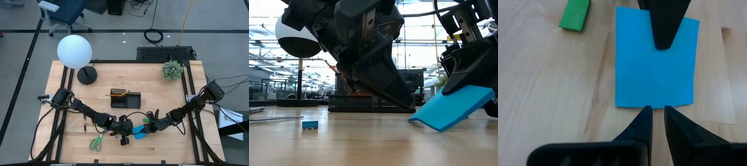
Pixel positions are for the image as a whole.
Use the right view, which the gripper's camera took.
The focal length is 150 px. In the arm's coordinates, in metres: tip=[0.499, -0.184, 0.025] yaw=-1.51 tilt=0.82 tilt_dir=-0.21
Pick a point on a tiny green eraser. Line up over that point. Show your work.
Tiny green eraser: at (575, 13)
Where the gripper would land: (650, 116)
Offset right in the picture ≈ -0.076 m
Offset up in the picture ≈ 0.094 m
Picture right, in the arm's axes = (cos(yaw), sin(yaw)) = (cos(-1.51), sin(-1.51)) = (0.061, -0.998)
Picture up, in the arm's axes = (-sin(yaw), cos(yaw)) = (0.998, 0.061)
Move = offset right × picture right + offset up × picture up = -0.076 × (0.061, -0.998) + 0.094 × (0.998, 0.061) = (0.089, 0.082) m
Target = tip + move = (0.499, -0.184) + (0.089, 0.082) = (0.588, -0.102) m
Length of the move = √(0.089² + 0.082²) = 0.121 m
Lined up already (within 0.02 m)? 0.121 ≥ 0.02, so no
